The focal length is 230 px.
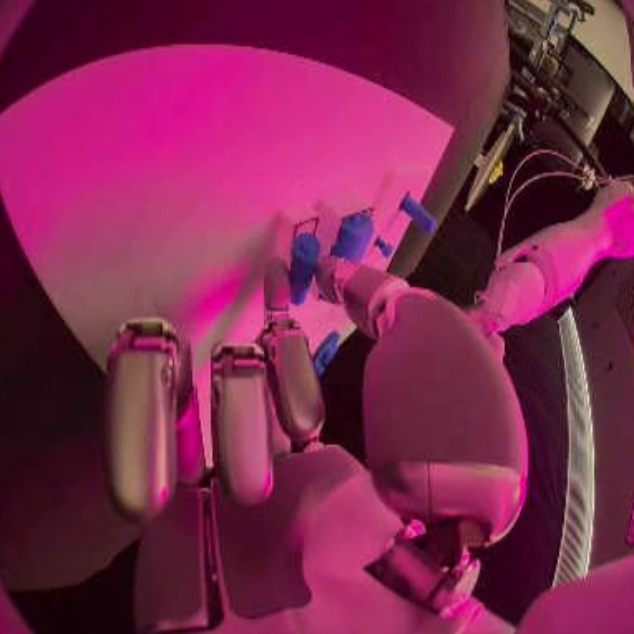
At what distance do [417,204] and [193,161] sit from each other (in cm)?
22.5

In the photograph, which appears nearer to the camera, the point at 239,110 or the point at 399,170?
the point at 239,110

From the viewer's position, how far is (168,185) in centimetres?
6.7

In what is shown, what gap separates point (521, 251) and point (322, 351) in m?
0.40

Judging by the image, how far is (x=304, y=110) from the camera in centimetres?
9.0

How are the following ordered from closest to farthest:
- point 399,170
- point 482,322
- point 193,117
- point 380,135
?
point 193,117 < point 380,135 < point 399,170 < point 482,322

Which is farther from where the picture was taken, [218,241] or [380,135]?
[380,135]

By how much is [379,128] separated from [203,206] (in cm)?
12.8

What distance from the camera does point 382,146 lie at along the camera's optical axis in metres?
0.15

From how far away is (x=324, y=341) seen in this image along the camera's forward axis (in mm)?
353

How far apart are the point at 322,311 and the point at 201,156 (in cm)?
20.7

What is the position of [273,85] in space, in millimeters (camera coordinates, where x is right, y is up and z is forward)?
(-19, 77, 72)

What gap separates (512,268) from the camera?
29.1 centimetres

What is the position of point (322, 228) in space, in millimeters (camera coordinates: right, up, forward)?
(4, 45, 135)

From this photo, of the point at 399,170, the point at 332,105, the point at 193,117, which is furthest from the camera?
the point at 399,170

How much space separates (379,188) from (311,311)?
0.12 meters

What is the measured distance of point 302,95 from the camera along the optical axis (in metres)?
0.08

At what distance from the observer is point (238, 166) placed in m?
0.09

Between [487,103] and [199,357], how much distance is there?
557mm

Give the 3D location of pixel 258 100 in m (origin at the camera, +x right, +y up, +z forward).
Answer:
(-0.024, 0.070, 0.072)

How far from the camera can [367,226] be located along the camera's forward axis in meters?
0.15

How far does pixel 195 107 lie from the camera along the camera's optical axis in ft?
0.19

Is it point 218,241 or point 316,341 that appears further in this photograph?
point 316,341
